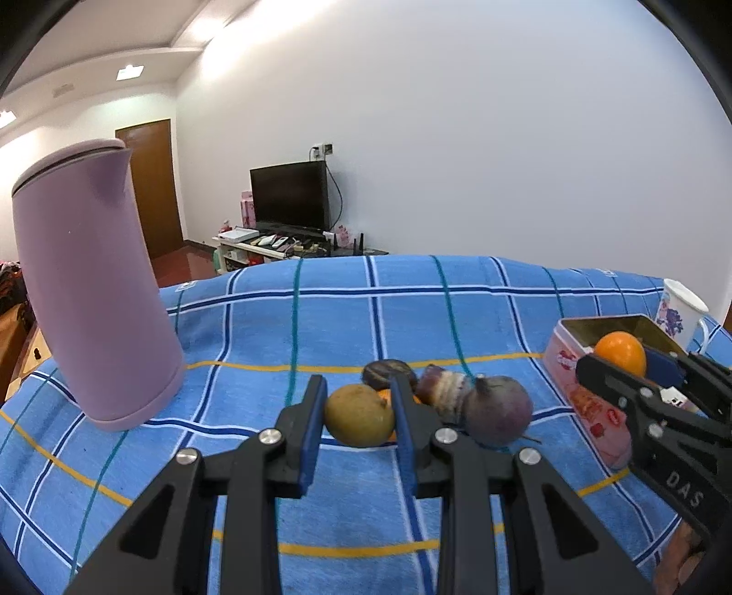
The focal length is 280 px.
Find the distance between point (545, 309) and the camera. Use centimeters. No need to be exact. 28 centimetres
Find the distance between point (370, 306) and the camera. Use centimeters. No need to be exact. 28 centimetres
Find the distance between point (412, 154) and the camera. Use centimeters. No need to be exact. 127 centimetres
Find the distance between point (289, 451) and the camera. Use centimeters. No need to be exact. 7 centimetres
